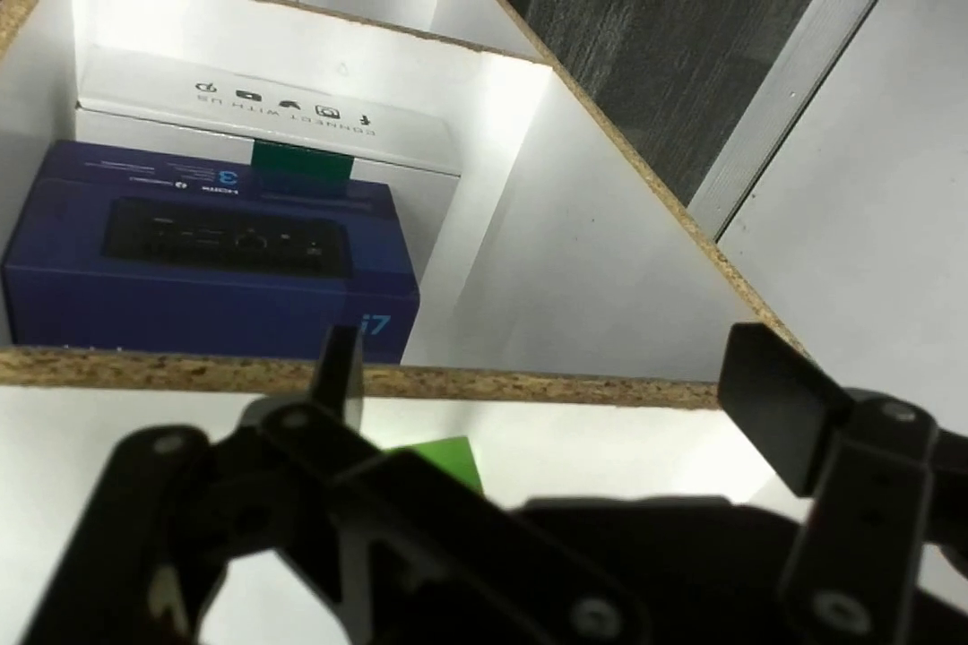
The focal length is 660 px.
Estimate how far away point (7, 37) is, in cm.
25.3
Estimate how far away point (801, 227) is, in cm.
143.2
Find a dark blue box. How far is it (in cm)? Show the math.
Location: (180, 253)
Edge pixels: (10, 241), (409, 263)
Size in pixels = sqrt((409 - 10)^2 + (263 - 241)^2) = 400 px
Actual size ≈ 17.0 cm
Distance from the camera = focal length * actual size / size in pixels = 660 * 17.0 / 400 = 28.1 cm
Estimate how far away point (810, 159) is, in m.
1.413
